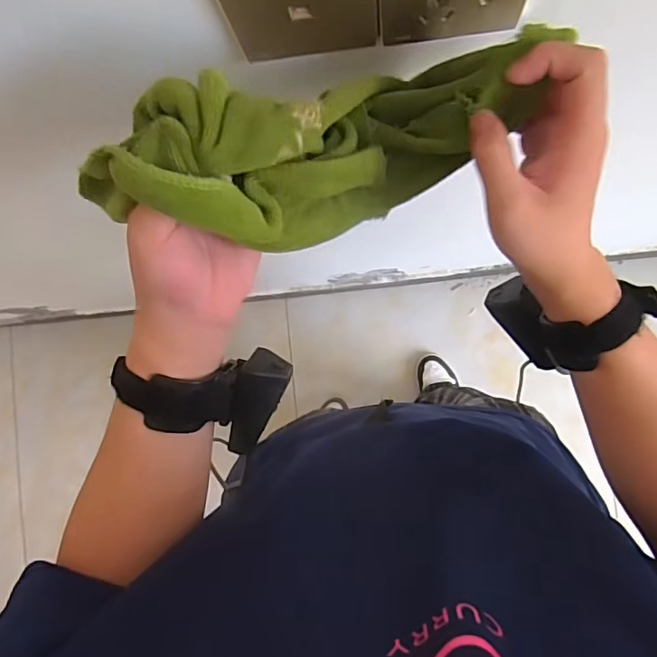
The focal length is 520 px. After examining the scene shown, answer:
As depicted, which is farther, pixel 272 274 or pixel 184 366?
pixel 272 274

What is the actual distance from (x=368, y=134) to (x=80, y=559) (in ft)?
1.050

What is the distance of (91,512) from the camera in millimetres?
336

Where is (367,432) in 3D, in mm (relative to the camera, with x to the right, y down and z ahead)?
(29, 77, 390)

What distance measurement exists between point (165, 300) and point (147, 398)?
0.070 meters

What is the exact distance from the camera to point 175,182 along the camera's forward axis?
0.244 m

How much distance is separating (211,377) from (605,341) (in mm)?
247

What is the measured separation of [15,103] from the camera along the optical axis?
3.862 feet

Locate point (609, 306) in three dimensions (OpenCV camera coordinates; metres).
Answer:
(0.169, -0.013, 0.308)

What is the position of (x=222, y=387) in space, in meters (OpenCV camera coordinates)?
(-0.068, 0.038, 0.342)

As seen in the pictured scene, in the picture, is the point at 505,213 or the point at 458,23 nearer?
the point at 505,213

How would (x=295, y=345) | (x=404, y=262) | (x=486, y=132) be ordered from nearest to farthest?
1. (x=486, y=132)
2. (x=404, y=262)
3. (x=295, y=345)

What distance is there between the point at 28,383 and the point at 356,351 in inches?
38.49

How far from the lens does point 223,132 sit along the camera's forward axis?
253 millimetres

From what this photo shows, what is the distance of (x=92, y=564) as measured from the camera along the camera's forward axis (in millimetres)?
326

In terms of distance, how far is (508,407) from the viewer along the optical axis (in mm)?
615

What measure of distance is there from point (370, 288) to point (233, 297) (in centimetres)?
104.2

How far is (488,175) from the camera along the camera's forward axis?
27.9cm

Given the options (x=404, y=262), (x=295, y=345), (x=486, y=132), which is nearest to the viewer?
(x=486, y=132)

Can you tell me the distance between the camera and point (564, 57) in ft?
0.816

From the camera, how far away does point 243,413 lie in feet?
1.176

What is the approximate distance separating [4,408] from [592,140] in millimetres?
1713
